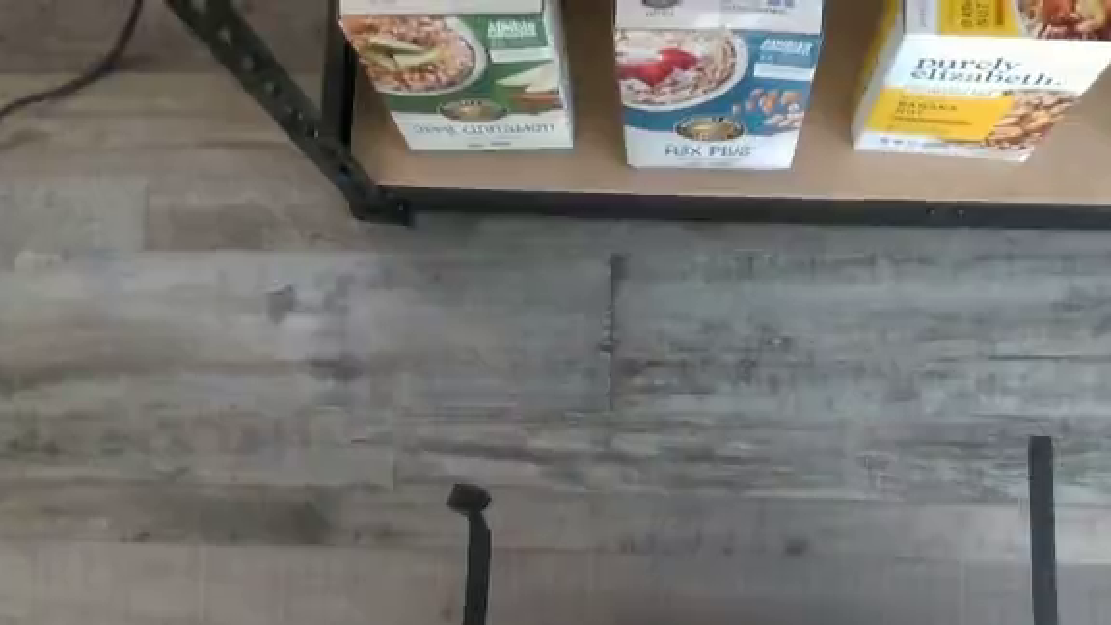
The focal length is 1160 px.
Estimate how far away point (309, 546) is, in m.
0.973
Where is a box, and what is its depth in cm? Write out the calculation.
Position in the image: (714, 72)
Endpoints: (620, 84), (811, 84)
Span in the image = 811 − 620 = 191 px
True span ≈ 12.2 cm
Depth = focal length × true span ÷ span in the image = 1160 × 12.2 ÷ 191 = 74.1 cm
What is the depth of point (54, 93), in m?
1.008
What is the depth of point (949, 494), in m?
0.942
